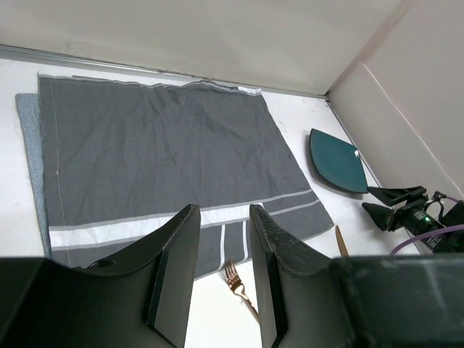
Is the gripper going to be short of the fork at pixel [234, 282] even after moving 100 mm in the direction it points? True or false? false
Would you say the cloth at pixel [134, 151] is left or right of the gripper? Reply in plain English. Should be left.
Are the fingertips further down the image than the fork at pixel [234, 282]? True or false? False.
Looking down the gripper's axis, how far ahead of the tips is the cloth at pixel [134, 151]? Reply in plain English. Estimated 278 mm.
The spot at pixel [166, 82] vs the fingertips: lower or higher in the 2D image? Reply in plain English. The spot at pixel [166, 82] is higher in the 2D image.
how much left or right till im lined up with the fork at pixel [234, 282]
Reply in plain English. Estimate: 7 mm to the right.
